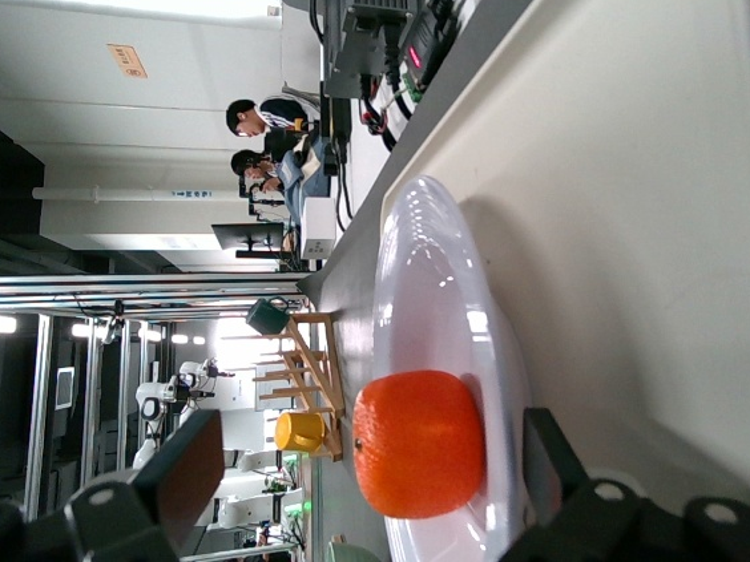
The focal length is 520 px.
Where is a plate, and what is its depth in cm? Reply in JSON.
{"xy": [438, 316], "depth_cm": 32.4}
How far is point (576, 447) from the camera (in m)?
0.172
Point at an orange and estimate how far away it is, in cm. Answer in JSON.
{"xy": [419, 461], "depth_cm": 22.8}
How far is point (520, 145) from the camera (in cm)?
21.4
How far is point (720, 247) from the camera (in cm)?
11.7
